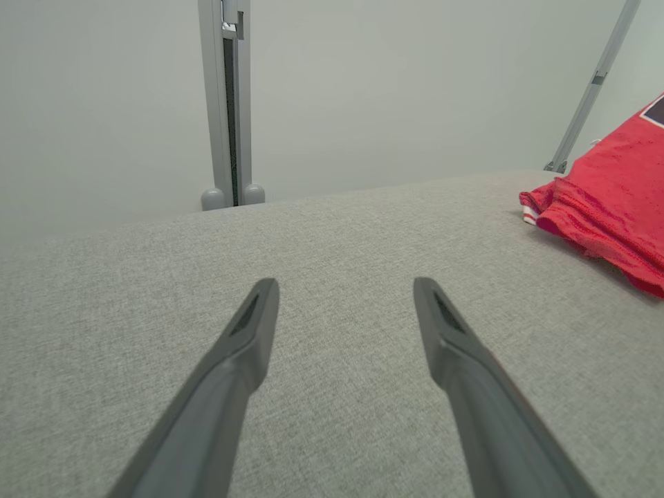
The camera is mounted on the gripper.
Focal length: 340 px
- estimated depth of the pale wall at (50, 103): 0.45 m
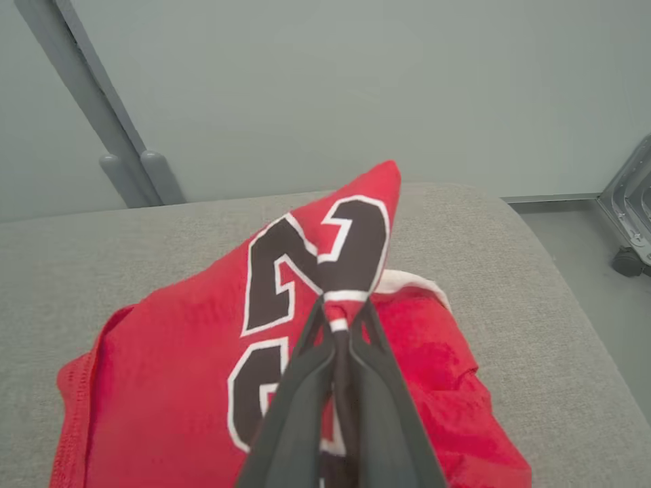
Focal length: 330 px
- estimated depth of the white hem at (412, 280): 0.21 m
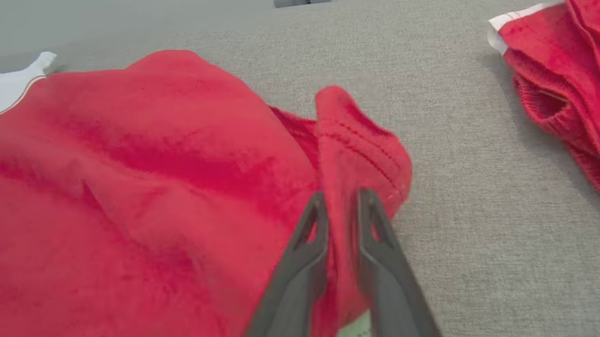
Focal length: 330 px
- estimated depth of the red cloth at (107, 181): 0.19 m
